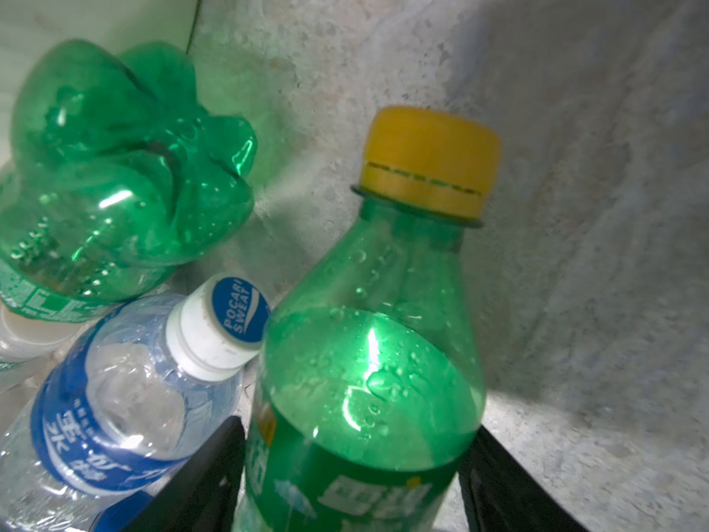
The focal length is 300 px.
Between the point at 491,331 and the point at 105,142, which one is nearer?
the point at 105,142

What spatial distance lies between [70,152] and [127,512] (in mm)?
185

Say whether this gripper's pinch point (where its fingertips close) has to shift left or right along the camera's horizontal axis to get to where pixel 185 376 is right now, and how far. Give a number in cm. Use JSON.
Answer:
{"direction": "left", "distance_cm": 5.4}

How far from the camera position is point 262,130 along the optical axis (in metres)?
0.12

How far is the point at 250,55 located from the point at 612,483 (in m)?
0.19

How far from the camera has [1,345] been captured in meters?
0.16

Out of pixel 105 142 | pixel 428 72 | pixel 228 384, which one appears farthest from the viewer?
pixel 228 384

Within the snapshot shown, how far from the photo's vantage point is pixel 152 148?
7.7 cm

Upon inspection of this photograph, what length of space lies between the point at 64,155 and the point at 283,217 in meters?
0.07

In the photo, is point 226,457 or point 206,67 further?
point 206,67

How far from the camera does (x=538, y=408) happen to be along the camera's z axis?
104mm

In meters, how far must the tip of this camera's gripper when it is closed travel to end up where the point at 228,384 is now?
0.05

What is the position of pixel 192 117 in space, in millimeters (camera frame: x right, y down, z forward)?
(-48, -41, 87)

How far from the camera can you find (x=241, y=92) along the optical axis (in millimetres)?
118

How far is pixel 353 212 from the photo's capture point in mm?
112

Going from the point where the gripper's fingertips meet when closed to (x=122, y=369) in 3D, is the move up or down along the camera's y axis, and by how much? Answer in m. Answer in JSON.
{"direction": "up", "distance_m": 0.017}

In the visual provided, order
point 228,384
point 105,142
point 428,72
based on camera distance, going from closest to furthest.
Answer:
point 105,142
point 428,72
point 228,384

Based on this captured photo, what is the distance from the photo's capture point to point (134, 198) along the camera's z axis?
75 millimetres

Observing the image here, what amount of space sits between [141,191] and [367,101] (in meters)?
0.07

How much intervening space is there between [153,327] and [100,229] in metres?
0.04

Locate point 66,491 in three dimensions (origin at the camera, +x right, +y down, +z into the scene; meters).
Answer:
(-0.113, 0.083, 0.117)

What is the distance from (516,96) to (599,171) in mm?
30

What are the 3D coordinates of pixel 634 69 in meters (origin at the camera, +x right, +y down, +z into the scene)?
(0.072, -0.047, 0.077)

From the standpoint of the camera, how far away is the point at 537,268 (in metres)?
0.10

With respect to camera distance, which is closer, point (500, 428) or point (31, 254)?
point (31, 254)

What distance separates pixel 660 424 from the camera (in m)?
0.09

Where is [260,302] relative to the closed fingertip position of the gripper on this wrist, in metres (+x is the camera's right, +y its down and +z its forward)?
(-0.032, -0.037, 0.015)
